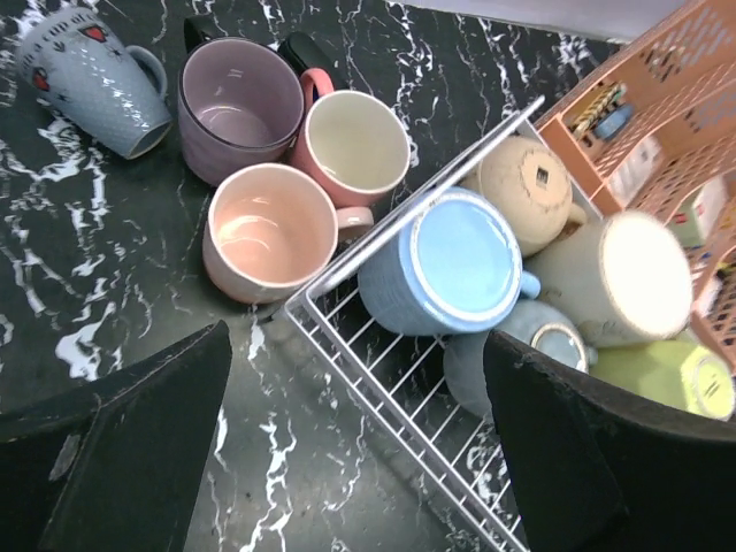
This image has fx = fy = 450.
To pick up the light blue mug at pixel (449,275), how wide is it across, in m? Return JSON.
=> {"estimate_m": 0.120}
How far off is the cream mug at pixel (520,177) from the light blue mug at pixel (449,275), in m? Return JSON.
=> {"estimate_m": 0.103}
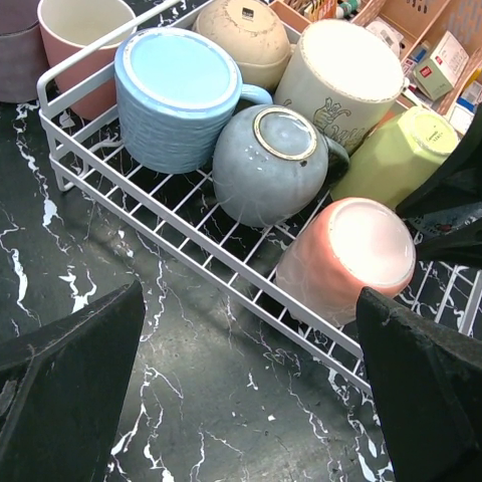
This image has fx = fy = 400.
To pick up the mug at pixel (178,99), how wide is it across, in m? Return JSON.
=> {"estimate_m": 0.117}
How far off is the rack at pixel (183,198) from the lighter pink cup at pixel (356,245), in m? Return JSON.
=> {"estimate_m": 0.204}
